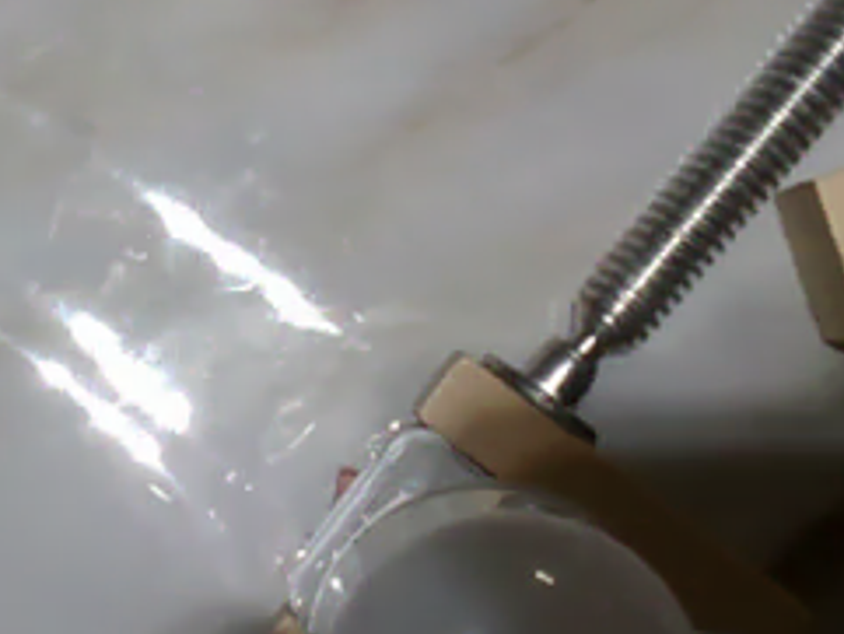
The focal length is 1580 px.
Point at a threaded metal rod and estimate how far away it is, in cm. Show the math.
Position in the image: (814, 75)
Opposite edges: (769, 56), (838, 115)
Span in pixels = √((838 - 769)² + (115 - 56)²) = 91 px
Real span ≈ 1.6 cm
Depth = focal length × real span / span in pixels = 1580 × 1.6 / 91 = 27.8 cm
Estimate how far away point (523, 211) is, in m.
0.307
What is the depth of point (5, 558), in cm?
31.1
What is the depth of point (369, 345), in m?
0.308
